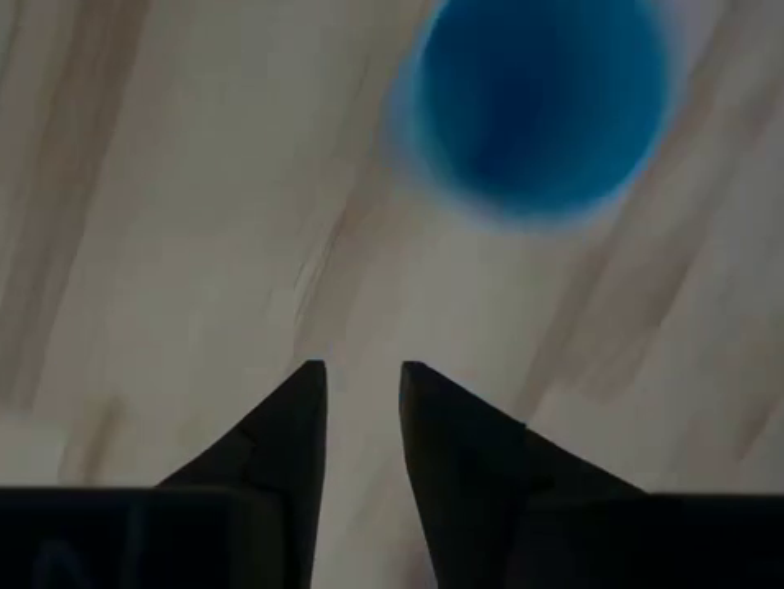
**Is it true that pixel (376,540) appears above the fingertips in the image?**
no

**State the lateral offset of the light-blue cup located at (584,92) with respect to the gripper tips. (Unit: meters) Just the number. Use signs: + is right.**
0.083

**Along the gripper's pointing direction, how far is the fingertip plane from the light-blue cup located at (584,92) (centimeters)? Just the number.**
10.7

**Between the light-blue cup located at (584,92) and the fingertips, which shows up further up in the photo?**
the light-blue cup located at (584,92)

